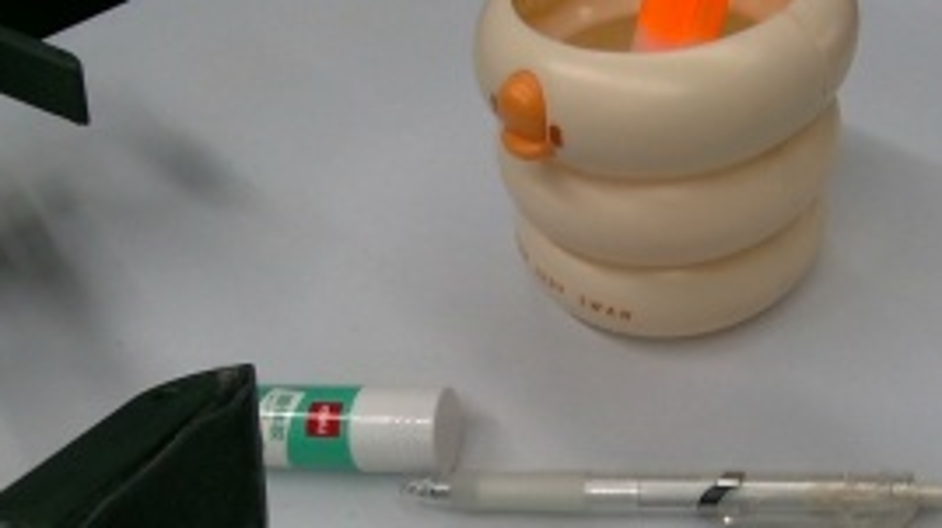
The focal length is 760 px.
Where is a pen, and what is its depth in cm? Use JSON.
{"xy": [852, 501], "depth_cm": 19.3}
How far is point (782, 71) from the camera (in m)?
0.173
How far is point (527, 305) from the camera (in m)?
0.263
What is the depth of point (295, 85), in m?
0.384
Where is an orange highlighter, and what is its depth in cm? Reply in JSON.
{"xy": [688, 5], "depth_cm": 20.9}
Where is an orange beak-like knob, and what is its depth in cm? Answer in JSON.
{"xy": [530, 138], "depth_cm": 18.8}
